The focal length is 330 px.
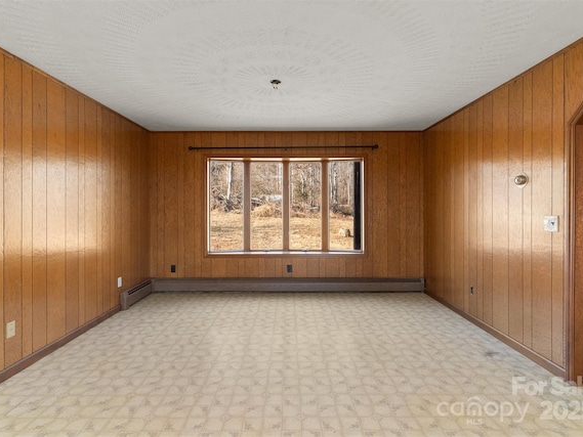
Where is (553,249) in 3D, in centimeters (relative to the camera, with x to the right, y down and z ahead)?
(203, 24, 256)

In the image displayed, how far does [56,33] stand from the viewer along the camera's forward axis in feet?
7.27

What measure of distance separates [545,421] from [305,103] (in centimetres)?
336

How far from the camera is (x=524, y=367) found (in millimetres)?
2631

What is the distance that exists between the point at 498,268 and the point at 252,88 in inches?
118

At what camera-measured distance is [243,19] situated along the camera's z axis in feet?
6.83

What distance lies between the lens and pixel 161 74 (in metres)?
2.90

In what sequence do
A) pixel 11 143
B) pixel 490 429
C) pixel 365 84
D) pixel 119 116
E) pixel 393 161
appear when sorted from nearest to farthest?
1. pixel 490 429
2. pixel 11 143
3. pixel 365 84
4. pixel 119 116
5. pixel 393 161

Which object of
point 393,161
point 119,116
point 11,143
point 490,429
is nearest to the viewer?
point 490,429

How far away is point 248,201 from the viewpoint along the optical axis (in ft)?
17.4

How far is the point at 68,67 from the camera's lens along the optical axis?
2752 millimetres

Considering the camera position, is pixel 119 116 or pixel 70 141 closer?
pixel 70 141

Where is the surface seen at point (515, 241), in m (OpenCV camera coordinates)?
(2.04, 0.20, 3.00)

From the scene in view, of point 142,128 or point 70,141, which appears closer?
point 70,141

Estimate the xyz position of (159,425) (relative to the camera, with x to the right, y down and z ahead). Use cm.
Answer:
(-77, 120, 191)

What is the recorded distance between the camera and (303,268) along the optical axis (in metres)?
5.17

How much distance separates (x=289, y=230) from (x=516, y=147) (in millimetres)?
3231

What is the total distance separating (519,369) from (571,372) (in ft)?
1.03

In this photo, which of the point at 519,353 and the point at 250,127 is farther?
the point at 250,127

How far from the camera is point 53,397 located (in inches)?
86.6

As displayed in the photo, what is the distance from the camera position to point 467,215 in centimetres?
383

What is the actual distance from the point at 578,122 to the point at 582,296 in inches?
49.5

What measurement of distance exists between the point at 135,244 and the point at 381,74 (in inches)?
151
